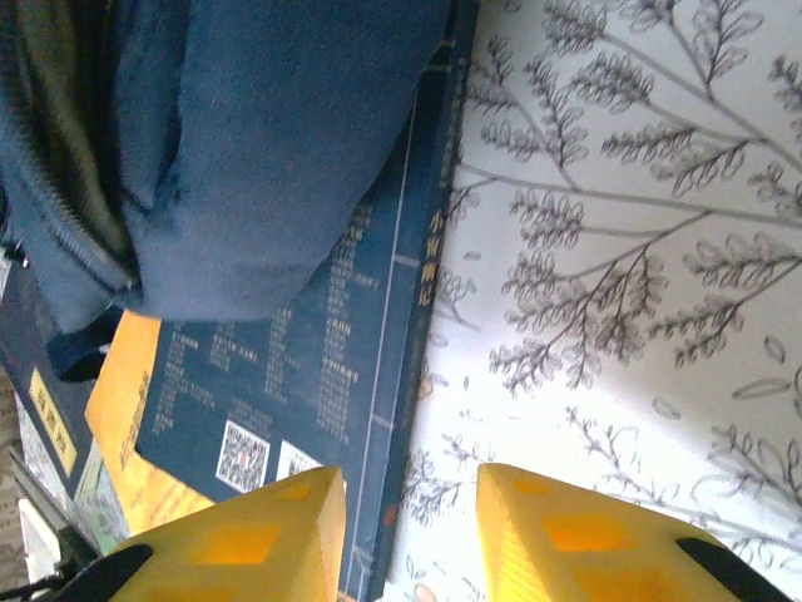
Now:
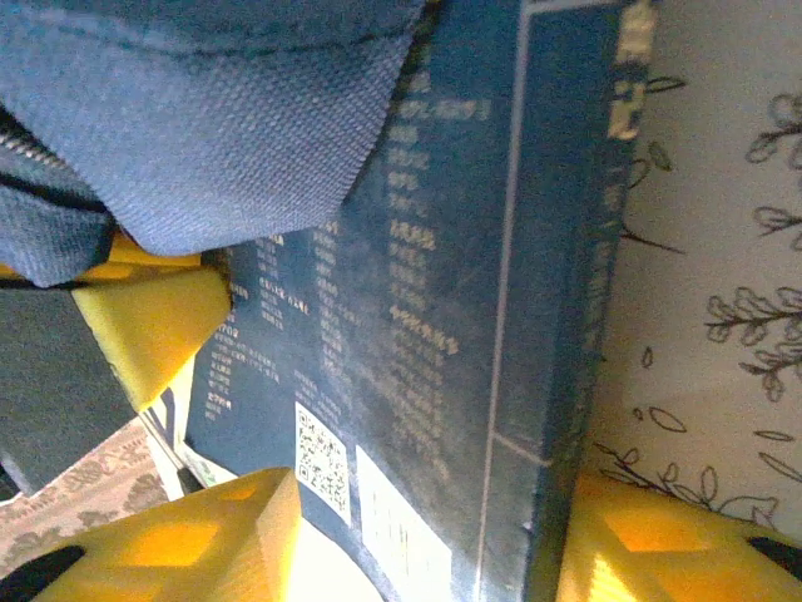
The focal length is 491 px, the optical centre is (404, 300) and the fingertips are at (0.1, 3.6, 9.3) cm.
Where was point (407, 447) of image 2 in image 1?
[324, 431]
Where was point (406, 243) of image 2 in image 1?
[335, 329]
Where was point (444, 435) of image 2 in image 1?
[348, 420]
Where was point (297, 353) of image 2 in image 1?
[238, 385]
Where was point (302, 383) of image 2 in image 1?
[238, 405]
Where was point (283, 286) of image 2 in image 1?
[237, 342]
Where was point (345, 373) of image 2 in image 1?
[282, 395]
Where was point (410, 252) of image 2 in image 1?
[337, 333]
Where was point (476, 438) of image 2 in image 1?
[364, 419]
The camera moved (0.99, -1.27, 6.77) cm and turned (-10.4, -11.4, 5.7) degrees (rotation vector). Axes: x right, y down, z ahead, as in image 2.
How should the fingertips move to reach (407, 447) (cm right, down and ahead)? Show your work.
Same point in image 1: (324, 431)
Lens distortion: small
With the camera's turn undone = (324, 431) rotated by (10.4, 11.4, -5.7) degrees = (432, 340)
Shift in y = 340 - 447 = -107 px
Pixels from centre = 340 - 300 = 40 px
Depth = (focal length · move down - pixels from centre · move ahead) / shift = (491 · (-1.27) - 40 · 6.77) / (-107) = (-623.57 - 270.8) / (-107) = -894.37 / (-107) = 8.4 cm
Right of the camera = (x - centre x) · depth / focal length = (407 - 404) · 8.4 / 491 = 0.1 cm
Down from the camera = (y - centre y) · depth / focal length = (447 - 300) · 8.4 / 491 = 2.5 cm
Offset = (right, down, depth) - fingertips = (0.1, 2.5, 8.4) - (0.1, 3.6, 9.3) = (0.0, -1.1, -0.9) cm
Between the fingers? maybe
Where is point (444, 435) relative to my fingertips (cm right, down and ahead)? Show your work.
Same point in image 1: (348, 420)
Lens distortion: small
With the camera's turn undone = (348, 420) rotated by (10.4, 11.4, -5.7) degrees = (454, 328)
Shift in y = 328 - 435 = -107 px
Pixels from centre = 328 - 300 = 28 px
Depth = (focal length · move down - pixels from centre · move ahead) / shift = (491 · (-1.27) - 28 · 6.77) / (-107) = (-623.57 - 189.56) / (-107) = -813.13 / (-107) = 7.6 cm
Right of the camera = (x - centre x) · depth / focal length = (444 - 404) · 7.6 / 491 = 0.6 cm
Down from the camera = (y - centre y) · depth / focal length = (435 - 300) · 7.6 / 491 = 2.1 cm
Offset = (right, down, depth) - fingertips = (0.6, 2.1, 7.6) - (0.1, 3.6, 9.3) = (0.5, -1.5, -1.7) cm
Between the fingers? no
